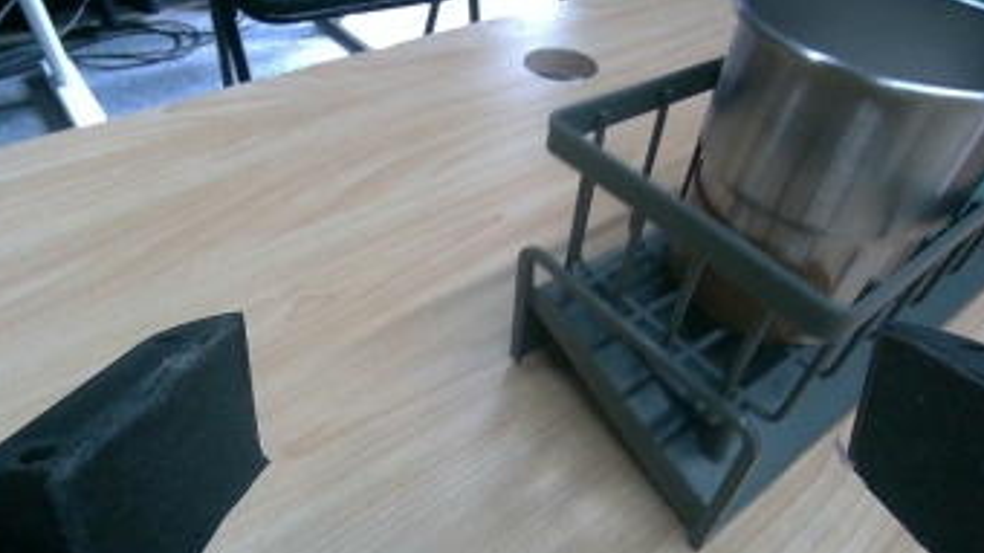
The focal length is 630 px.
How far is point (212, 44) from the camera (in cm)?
168.7
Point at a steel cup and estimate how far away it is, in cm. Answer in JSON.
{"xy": [869, 134], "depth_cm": 13.7}
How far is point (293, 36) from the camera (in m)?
1.753
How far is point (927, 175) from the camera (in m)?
0.142
